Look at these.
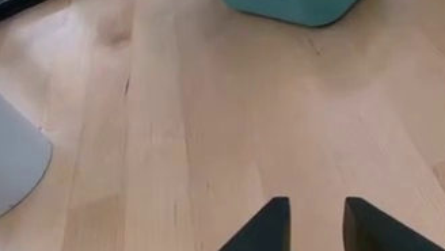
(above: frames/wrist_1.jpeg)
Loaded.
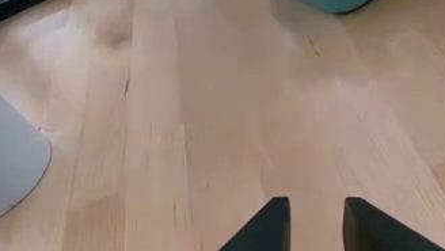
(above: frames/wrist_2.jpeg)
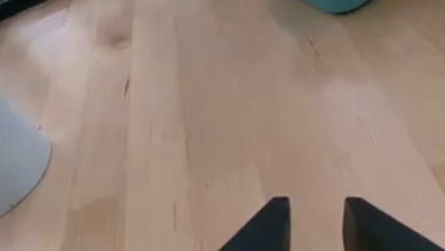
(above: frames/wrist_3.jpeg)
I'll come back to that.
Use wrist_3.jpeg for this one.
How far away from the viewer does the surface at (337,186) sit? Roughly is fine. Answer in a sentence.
The image puts the surface at (337,186) at a depth of 24 cm.
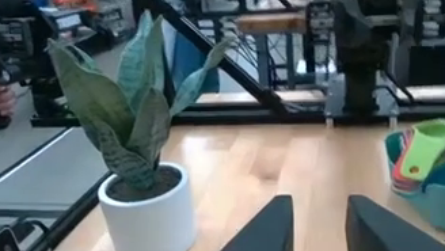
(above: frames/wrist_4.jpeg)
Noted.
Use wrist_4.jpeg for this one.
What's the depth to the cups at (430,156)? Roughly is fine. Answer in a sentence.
The depth of the cups at (430,156) is 44 cm.
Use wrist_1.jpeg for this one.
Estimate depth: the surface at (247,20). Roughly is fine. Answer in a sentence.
The surface at (247,20) is at a depth of 41 cm.
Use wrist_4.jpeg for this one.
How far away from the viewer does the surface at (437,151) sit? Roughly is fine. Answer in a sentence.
In camera coordinates, the surface at (437,151) has a depth of 44 cm.
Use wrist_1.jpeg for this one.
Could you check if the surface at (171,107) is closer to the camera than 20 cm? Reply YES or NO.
NO
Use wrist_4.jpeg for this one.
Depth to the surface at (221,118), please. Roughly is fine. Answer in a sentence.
The distance from the camera to the surface at (221,118) is 82 cm.
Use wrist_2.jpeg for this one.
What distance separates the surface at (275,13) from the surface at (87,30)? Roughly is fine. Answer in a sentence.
As the crow flies, the surface at (275,13) to the surface at (87,30) is 24 cm.
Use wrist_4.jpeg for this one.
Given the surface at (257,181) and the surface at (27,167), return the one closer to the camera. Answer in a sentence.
Depth-wise, of the surface at (257,181) and the surface at (27,167), the nearer is the surface at (257,181).
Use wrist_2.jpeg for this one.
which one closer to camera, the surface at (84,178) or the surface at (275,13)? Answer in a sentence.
Of the surface at (84,178) and the surface at (275,13), the one in front from the camera's view is the surface at (84,178).
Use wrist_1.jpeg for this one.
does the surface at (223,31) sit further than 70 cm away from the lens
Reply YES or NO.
NO
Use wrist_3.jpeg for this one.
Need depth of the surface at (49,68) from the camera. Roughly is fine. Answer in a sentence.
The estimated depth of the surface at (49,68) from the camera is 50 cm.
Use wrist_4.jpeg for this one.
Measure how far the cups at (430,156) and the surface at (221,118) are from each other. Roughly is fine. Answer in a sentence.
The surface at (221,118) lies at a distance from the cups at (430,156) of about 44 cm.
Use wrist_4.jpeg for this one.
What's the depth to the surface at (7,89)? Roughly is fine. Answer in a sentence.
Judging by eye, the surface at (7,89) is 78 cm from the camera.
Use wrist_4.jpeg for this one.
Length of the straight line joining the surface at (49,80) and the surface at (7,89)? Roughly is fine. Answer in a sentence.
Going straight from the surface at (49,80) to the surface at (7,89) covers 11 cm.
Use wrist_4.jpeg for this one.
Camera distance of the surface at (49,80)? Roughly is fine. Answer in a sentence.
The z-distance from the camera to the surface at (49,80) is 89 cm.
